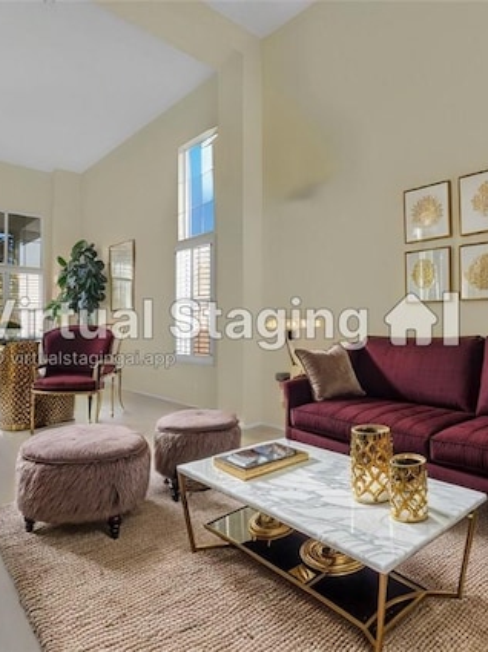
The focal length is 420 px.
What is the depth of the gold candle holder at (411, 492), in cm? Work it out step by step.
Edge pixels: (408, 452), (408, 523)
True size ≈ 23.2 cm
Size in the image = 523 - 452 = 71 px
Depth = focal length · true size / size in the image = 420 · 23.2 / 71 = 137.2 cm
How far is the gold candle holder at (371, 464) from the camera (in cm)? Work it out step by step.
Edge pixels: (371, 423), (371, 504)
True size ≈ 29.2 cm
Size in the image = 504 - 423 = 81 px
Depth = focal length · true size / size in the image = 420 · 29.2 / 81 = 151.4 cm
